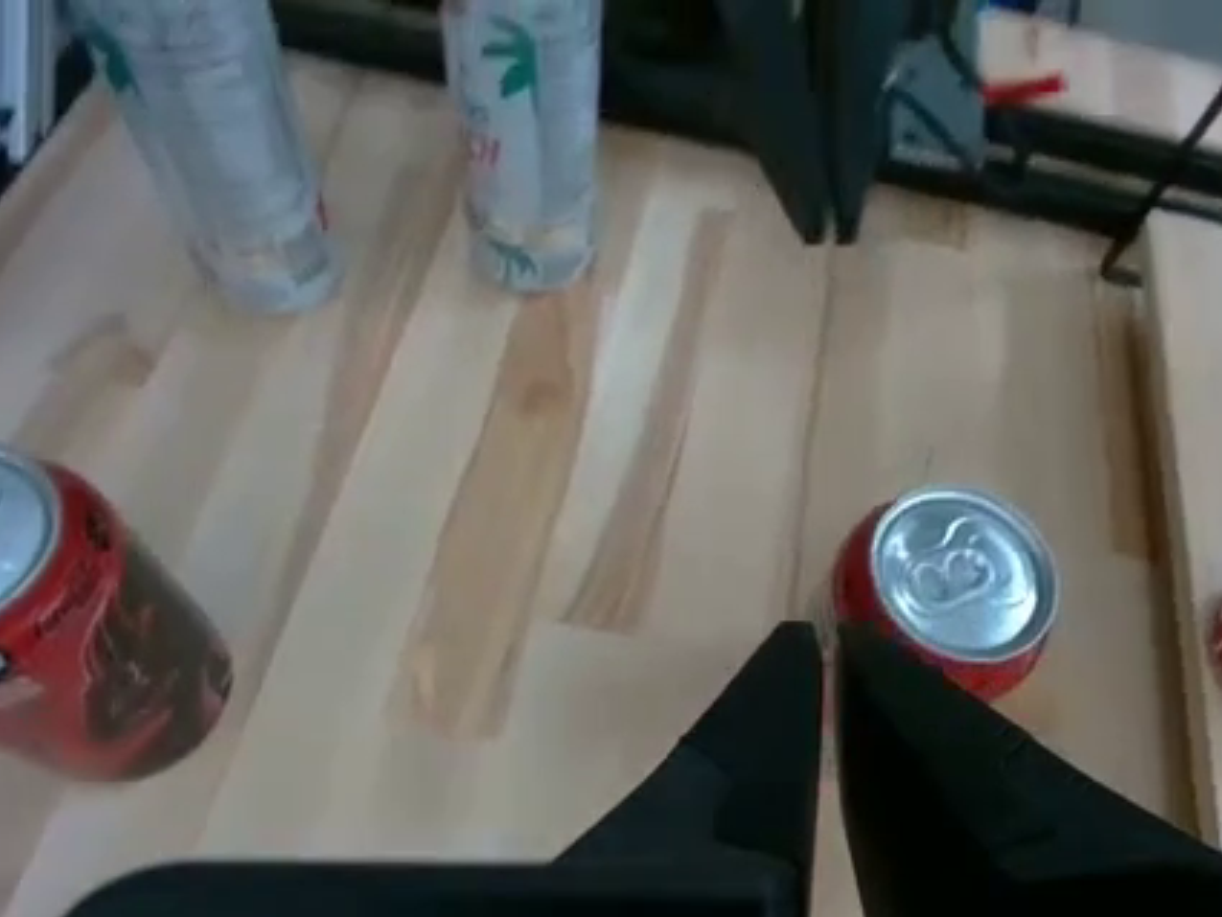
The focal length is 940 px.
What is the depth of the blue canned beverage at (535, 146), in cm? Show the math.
True size ≈ 5.0 cm
Endpoints: (467, 146), (596, 146)
Apparent size = 596 - 467 = 129 px
Depth = focal length × true size / apparent size = 940 × 5.0 / 129 = 36.4 cm
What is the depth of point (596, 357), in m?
0.42
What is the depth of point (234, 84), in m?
0.31
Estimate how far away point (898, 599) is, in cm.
25.3
